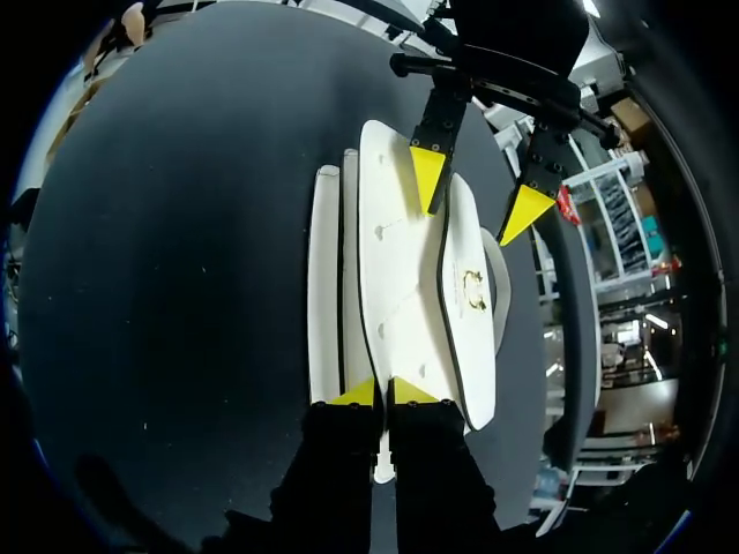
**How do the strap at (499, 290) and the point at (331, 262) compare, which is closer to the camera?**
the point at (331, 262)

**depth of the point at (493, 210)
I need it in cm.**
33.7 cm

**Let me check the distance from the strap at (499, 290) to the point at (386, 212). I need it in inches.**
8.7 in

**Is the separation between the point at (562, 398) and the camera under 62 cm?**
nope

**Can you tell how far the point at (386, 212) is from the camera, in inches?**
4.7 in

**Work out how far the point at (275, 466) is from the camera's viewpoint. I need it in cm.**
10.7 cm

